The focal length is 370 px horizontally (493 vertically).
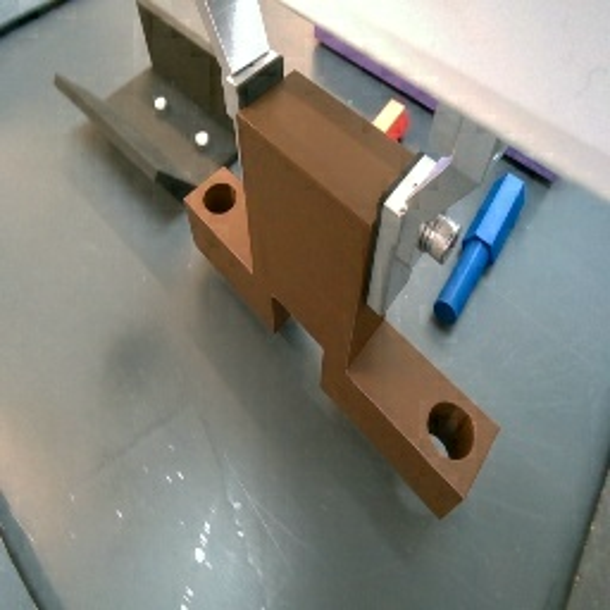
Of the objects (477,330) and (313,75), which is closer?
(477,330)

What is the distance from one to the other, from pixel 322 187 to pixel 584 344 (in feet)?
0.670

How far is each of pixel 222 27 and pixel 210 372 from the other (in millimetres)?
137

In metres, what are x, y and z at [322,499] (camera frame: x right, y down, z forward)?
(0.012, 0.074, 0.187)

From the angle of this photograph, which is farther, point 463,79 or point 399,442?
point 399,442

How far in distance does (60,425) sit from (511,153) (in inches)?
13.12

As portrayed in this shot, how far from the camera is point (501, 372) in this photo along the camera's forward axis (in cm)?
21.5

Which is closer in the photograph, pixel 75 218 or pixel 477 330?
pixel 477 330

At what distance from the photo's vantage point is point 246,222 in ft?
0.662

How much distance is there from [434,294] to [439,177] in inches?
5.98

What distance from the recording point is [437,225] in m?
0.106

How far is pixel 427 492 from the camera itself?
157 mm

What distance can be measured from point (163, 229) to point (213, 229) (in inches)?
3.02

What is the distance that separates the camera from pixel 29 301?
0.767 feet

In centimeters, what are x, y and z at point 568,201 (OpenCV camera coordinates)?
(19.9, -5.7, 27.1)

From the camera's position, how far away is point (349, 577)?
173 mm

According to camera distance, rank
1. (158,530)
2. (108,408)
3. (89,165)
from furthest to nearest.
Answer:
(89,165) → (108,408) → (158,530)

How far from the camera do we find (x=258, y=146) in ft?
0.422

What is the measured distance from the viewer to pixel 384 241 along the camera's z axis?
110 mm

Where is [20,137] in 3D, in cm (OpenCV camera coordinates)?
(-22.5, -10.2, 29.8)

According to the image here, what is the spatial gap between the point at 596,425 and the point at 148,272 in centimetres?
27.4

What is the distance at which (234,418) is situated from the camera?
0.204 meters

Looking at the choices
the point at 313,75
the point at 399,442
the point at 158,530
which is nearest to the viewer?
the point at 399,442
